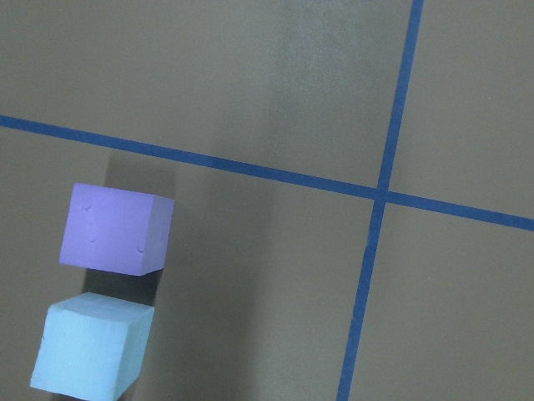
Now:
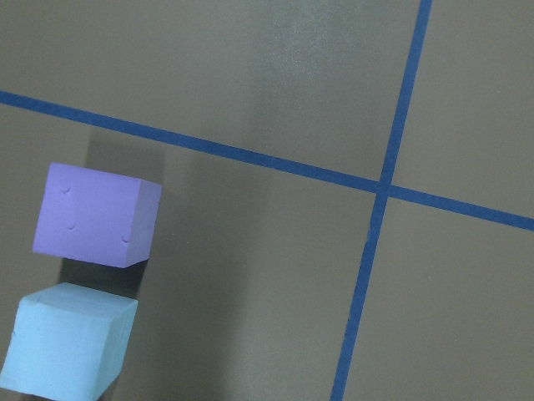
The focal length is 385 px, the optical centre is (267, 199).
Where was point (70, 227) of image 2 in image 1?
[92, 240]
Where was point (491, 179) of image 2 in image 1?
[485, 182]
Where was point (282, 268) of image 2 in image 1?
[287, 273]
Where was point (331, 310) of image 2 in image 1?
[336, 312]
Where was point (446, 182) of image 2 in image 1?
[442, 187]
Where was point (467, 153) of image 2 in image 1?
[461, 158]
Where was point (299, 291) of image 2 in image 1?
[305, 295]
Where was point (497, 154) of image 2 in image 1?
[491, 158]
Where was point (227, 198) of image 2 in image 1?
[234, 209]
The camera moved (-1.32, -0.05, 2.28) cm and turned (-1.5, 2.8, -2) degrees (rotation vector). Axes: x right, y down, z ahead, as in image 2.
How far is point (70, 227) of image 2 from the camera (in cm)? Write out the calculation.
Same point in image 1: (92, 240)
Lens distortion: small
Corrected for the turn = (92, 240) rotated by (1.5, -2.8, 2) degrees = (68, 224)
Parallax in y = 224 − 227 = -3 px, too small to triangulate
Depth by eye ≈ 25.5 cm
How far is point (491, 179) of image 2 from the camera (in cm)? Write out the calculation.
Same point in image 1: (485, 182)
Lens distortion: small
Corrected for the turn = (485, 182) rotated by (1.5, -2.8, 2) degrees = (462, 180)
Parallax in x = 462 − 491 = -29 px
Pixels from centre = 462 − 267 = 195 px
Depth = (focal length × move right − pixels from centre × move ahead) / parallax = (385 × (-1.32) − 195 × 2.28) / (-29) = (-508.2 − 444.6) / (-29) = -952.8 / (-29) = 32.9 cm
